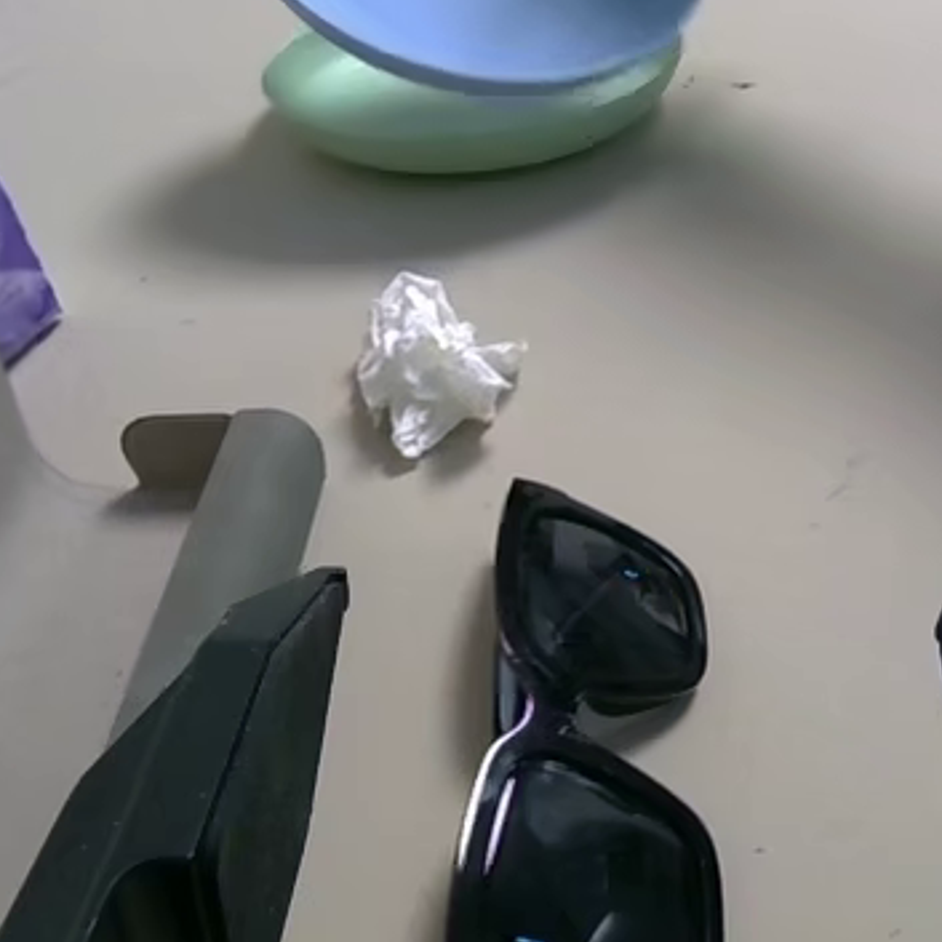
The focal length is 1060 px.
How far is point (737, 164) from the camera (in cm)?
44.6
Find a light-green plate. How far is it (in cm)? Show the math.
Pixel: (471, 116)
Endpoints: (267, 98), (645, 115)
Apparent size = √((645 - 267)² + (115 - 98)²) = 378 px
Real size ≈ 16.4 cm
Depth = focal length × real size / apparent size = 1060 × 16.4 / 378 = 46.0 cm
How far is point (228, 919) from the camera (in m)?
0.084
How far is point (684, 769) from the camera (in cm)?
23.7
